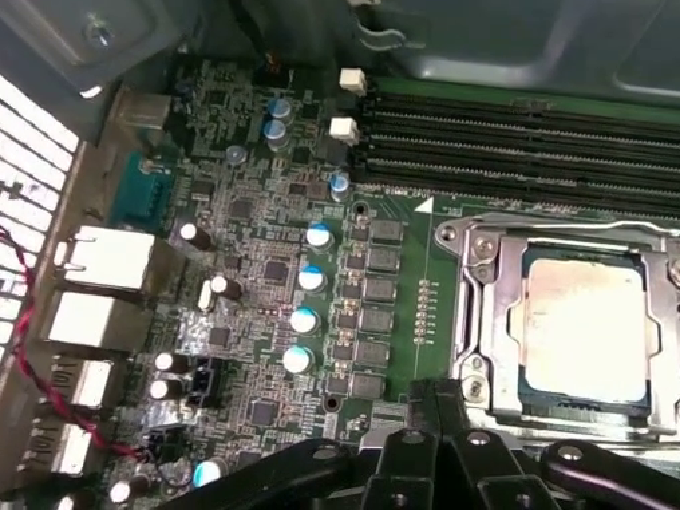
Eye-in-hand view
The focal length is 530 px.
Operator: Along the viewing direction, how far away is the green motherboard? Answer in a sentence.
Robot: The estimated depth of the green motherboard from the camera is 0.187 m.
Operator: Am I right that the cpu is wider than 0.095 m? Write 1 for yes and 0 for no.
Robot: 0
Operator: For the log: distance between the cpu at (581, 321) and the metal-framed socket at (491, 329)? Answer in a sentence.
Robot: As the crow flies, the cpu to the metal-framed socket is 0.030 m.
